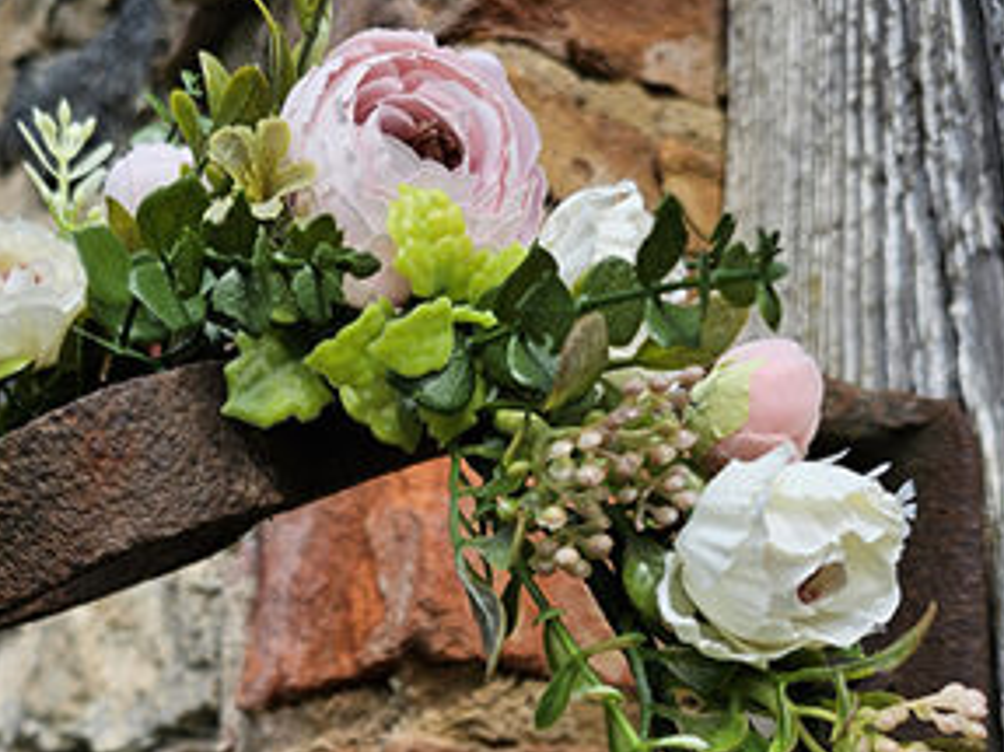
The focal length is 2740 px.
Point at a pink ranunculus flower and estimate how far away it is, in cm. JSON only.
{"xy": [414, 141], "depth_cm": 52.1}
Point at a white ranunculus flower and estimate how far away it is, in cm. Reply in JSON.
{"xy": [785, 557], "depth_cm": 48.4}
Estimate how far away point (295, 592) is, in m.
0.745
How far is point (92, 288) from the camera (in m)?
0.526
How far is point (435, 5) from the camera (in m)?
0.707
